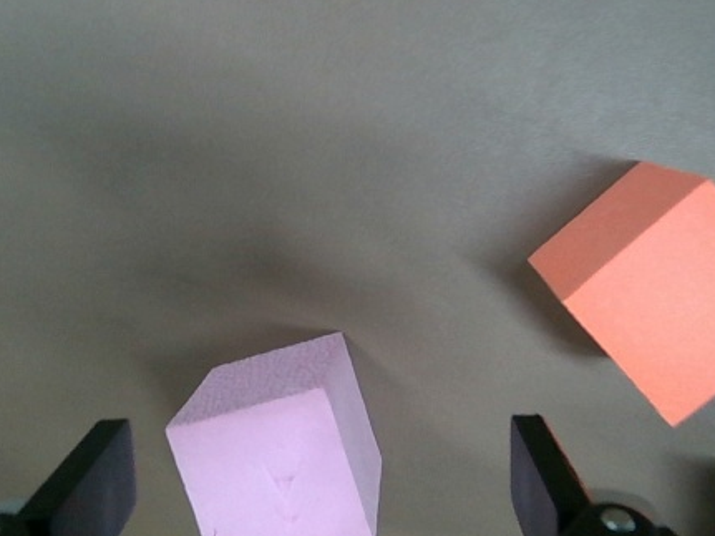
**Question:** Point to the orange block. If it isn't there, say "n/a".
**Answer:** (677, 289)

